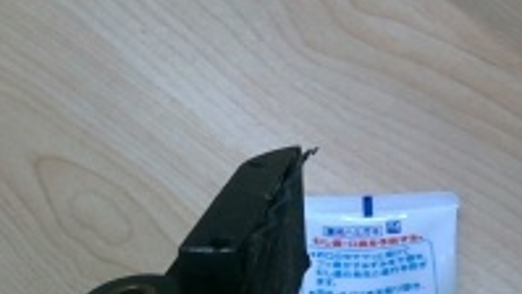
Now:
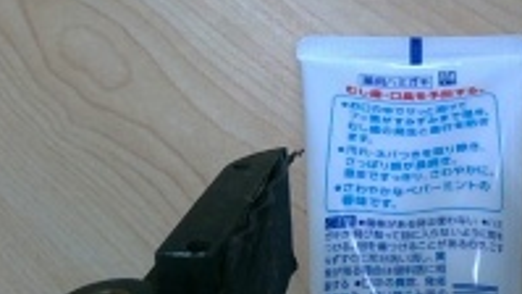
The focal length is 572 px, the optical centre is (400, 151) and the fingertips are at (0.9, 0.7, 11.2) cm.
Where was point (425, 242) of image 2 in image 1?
out of view
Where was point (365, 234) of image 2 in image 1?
out of view
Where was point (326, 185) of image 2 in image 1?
out of view
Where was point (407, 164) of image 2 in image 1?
out of view
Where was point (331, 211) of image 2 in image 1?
out of view
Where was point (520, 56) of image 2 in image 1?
[450, 207]
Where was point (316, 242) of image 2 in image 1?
out of view
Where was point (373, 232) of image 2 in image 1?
out of view
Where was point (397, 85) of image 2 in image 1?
[353, 234]
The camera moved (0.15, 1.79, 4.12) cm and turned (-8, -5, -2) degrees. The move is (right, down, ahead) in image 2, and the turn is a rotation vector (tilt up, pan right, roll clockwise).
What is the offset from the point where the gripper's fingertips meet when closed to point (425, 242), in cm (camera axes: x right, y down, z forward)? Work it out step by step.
Same point in image 1: out of view, so can't triangulate
Depth by eye: about 12.6 cm
Right of the camera = (x - centre x) * depth / focal length = (425 - 400) * 12.6 / 572 = 0.6 cm
Down from the camera = (y - centre y) * depth / focal length = (242 - 151) * 12.6 / 572 = 2.0 cm
Offset = (right, down, depth) - fingertips = (0.6, 2.0, 12.6) - (0.9, 0.7, 11.2) = (-0.3, 1.3, 1.4) cm
Between the fingers? maybe
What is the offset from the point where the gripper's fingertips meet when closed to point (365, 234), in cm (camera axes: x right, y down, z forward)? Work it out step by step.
Same point in image 1: out of view, so can't triangulate
Depth by eye: about 12.9 cm
Right of the camera = (x - centre x) * depth / focal length = (365 - 400) * 12.9 / 572 = -0.8 cm
Down from the camera = (y - centre y) * depth / focal length = (234 - 151) * 12.9 / 572 = 1.9 cm
Offset = (right, down, depth) - fingertips = (-0.8, 1.9, 12.9) - (0.9, 0.7, 11.2) = (-1.7, 1.2, 1.7) cm
Between the fingers? maybe
